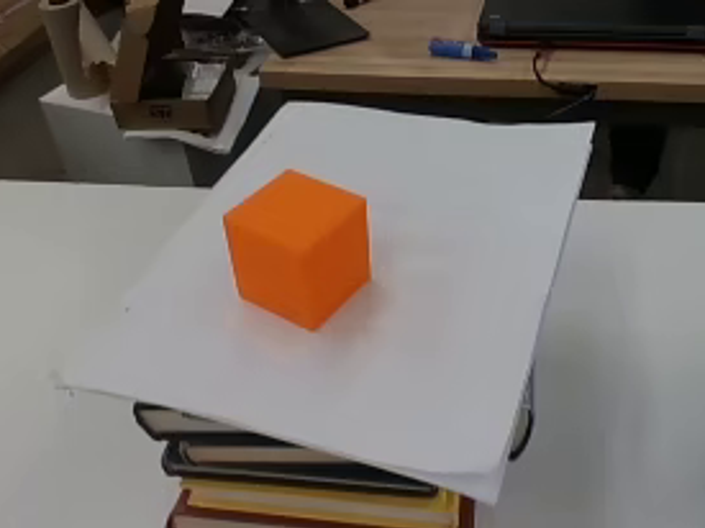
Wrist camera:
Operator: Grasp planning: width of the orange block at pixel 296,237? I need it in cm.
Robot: Approximately 8.0 cm
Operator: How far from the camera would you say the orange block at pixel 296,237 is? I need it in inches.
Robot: Approximately 14.0 in
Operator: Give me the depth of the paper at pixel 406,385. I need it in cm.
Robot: Approximately 34.8 cm
